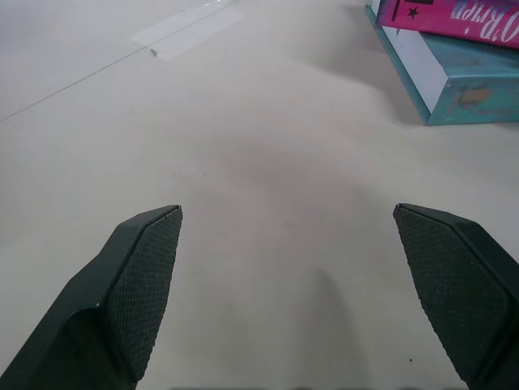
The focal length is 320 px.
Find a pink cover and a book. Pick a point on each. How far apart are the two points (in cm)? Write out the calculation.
Pink cover: pixel (491, 22), depth: about 17.3 cm
Book: pixel (460, 81), depth: about 16.7 cm
Difference across the image: about 4.0 cm
Depth difference = 17.3 - 16.7 = 0.6 cm
Straight-line distance = sqrt(difference across the image^2 + depth difference^2) = sqrt(4.0^2 + 0.6^2) = 4.0 cm
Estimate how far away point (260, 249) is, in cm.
13.7
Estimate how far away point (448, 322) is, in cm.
7.4
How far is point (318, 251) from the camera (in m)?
0.135
